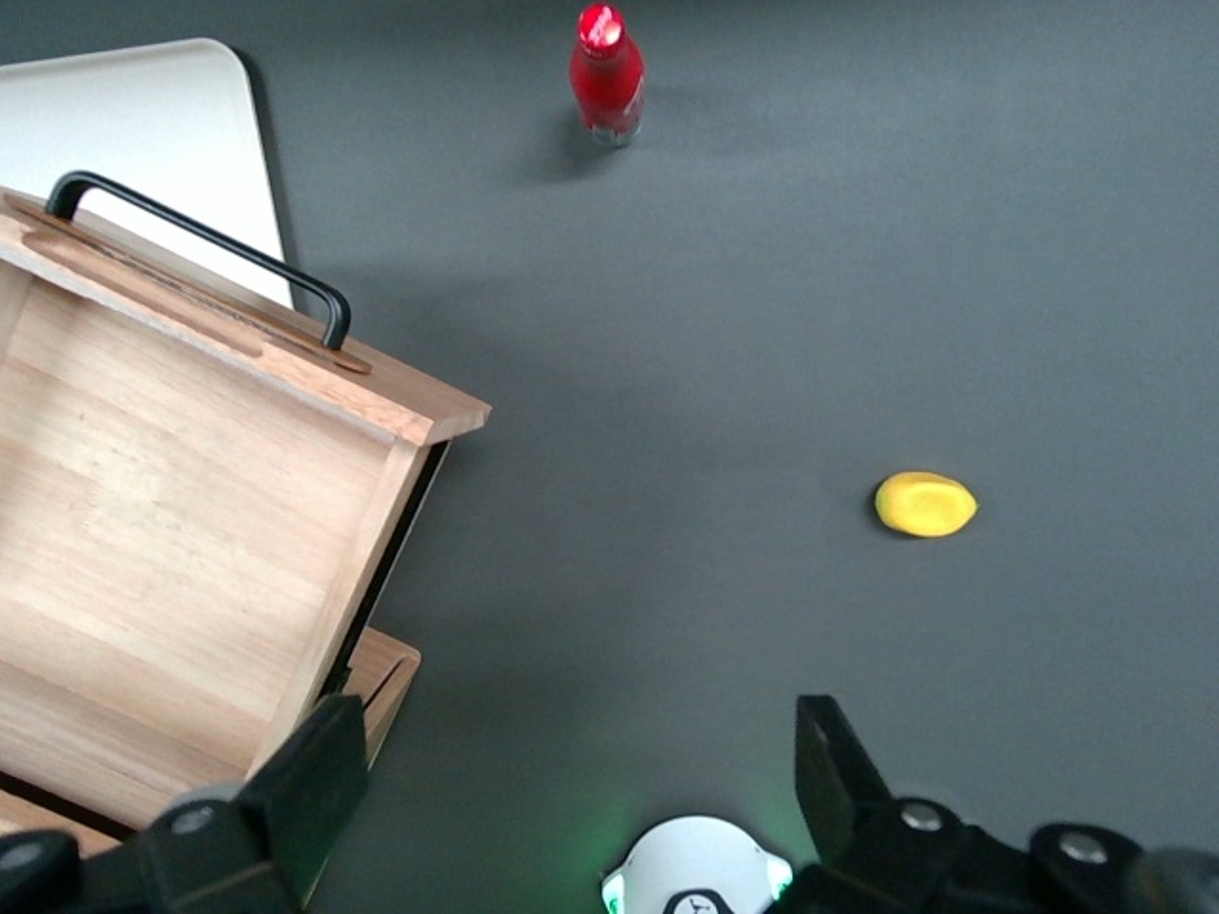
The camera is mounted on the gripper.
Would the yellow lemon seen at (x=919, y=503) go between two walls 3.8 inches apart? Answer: yes
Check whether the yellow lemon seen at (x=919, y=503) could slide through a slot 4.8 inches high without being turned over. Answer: yes
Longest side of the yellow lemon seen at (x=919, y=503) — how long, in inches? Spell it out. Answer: three inches
